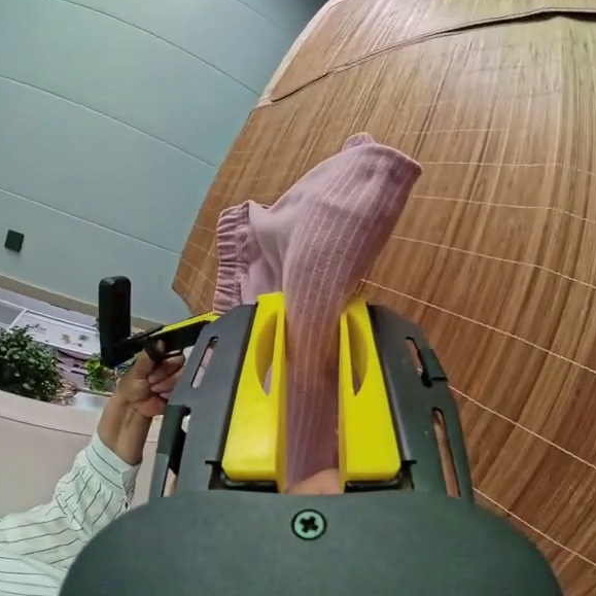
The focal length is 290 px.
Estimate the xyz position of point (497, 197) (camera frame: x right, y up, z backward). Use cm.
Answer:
(22.6, 11.8, -26.8)

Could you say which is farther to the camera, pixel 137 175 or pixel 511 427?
pixel 137 175

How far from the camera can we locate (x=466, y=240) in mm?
288

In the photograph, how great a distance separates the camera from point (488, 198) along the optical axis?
0.912 feet

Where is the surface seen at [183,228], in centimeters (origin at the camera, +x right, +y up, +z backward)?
(-71.6, 43.6, -169.8)

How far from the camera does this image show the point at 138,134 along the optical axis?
139.5 centimetres

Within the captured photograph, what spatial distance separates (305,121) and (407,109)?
351 mm

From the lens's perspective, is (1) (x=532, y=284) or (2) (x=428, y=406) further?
(1) (x=532, y=284)

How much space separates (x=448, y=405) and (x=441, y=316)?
0.813ft

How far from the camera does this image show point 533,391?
0.635 ft

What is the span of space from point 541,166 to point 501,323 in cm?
19.0

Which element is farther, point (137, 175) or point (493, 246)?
point (137, 175)

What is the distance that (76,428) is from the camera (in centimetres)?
160.0

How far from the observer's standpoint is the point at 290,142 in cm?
71.2

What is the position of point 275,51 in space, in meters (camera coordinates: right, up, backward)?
(-0.194, 1.743, -1.612)

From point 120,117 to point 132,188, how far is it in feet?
1.438

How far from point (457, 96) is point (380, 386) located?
484mm

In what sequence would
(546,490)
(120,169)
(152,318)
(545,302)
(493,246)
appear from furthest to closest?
(152,318) > (120,169) > (493,246) > (545,302) > (546,490)

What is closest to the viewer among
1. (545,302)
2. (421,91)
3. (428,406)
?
(428,406)

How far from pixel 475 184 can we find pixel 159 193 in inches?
67.70

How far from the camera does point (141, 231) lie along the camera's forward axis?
5.153ft

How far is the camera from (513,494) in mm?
172

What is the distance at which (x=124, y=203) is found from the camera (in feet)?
4.830
